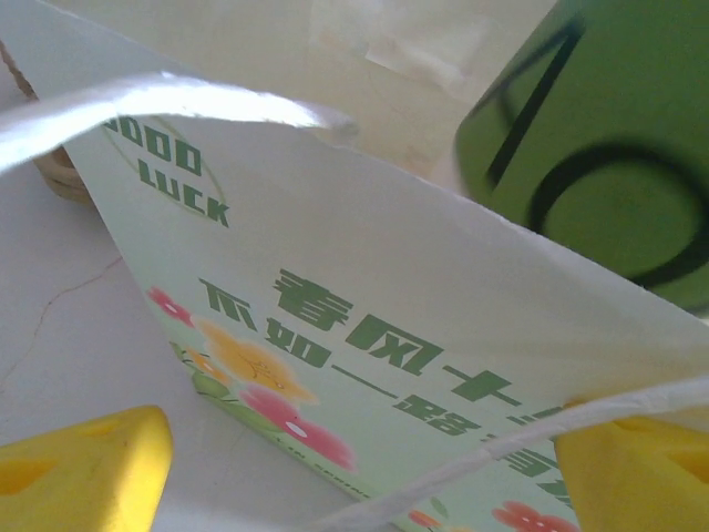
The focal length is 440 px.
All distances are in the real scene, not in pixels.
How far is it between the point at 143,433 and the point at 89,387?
24.2 cm

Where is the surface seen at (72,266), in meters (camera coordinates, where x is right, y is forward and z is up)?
(-0.212, 0.324, -0.001)

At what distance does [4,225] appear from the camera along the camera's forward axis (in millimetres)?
331

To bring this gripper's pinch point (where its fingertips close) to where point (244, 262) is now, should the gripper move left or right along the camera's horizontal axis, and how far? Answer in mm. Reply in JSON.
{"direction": "left", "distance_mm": 31}

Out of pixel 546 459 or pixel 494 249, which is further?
pixel 546 459

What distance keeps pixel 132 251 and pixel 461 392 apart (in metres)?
0.122

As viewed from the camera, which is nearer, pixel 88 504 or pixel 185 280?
pixel 88 504

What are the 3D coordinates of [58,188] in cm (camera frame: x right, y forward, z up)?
(-20.6, 29.9, 5.3)

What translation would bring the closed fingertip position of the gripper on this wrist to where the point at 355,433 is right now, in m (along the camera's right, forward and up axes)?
(-0.002, 0.082, -0.033)

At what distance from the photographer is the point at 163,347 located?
30.5 cm

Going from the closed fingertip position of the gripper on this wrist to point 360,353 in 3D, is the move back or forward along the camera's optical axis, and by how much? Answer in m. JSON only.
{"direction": "forward", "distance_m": 0.027}

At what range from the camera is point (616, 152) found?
0.239 ft

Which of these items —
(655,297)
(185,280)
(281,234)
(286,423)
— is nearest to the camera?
(655,297)

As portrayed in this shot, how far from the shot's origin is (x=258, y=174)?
0.090 m

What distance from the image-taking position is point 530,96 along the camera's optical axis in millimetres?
81

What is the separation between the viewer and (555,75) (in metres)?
0.076

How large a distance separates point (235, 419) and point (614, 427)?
0.256m

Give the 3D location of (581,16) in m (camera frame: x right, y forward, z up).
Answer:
(0.037, 0.071, 0.041)

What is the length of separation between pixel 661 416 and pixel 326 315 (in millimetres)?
75

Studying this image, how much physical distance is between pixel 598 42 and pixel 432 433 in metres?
0.114

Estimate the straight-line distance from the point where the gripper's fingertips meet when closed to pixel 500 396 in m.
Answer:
0.035

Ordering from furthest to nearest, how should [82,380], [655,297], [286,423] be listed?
[82,380] → [286,423] → [655,297]

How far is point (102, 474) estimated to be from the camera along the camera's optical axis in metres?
0.072

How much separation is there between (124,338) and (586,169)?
0.311 m

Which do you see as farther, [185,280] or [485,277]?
[185,280]

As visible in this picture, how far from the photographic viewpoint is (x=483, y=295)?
83 mm

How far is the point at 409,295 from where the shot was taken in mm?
93
